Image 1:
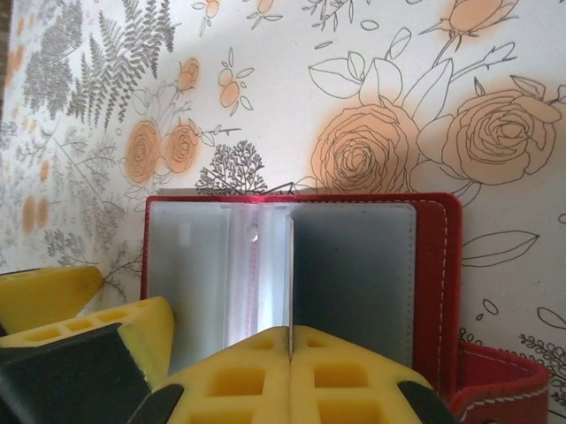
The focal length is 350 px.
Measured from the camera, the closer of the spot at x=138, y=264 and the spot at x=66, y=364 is the spot at x=66, y=364.
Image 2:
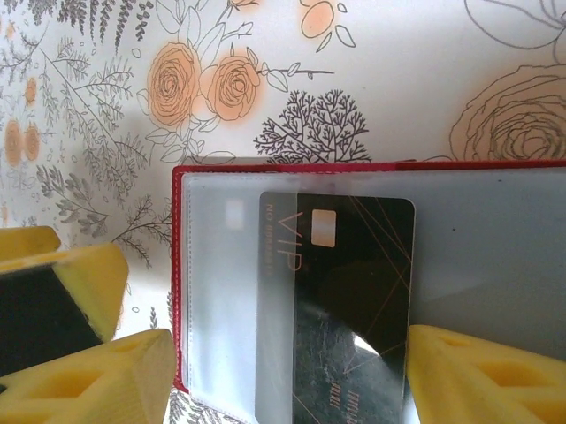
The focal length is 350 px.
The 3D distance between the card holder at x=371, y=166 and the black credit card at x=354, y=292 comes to 3.8 centimeters.
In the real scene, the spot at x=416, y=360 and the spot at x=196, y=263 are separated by 9.4 centimeters, point to point.
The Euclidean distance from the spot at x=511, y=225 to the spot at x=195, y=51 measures 14.0 centimeters.
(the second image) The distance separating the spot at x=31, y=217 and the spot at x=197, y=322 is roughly 21.1 centimeters.
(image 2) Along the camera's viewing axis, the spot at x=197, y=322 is 14.8 centimeters out.
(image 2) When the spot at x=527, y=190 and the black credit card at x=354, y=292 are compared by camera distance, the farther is the black credit card at x=354, y=292.
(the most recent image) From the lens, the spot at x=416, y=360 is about 8.6 centimeters away.
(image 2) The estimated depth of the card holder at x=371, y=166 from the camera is 10.5 centimeters.
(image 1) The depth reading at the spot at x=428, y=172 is 10.4 centimeters.
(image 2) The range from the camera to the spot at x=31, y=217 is 27.3 centimeters.
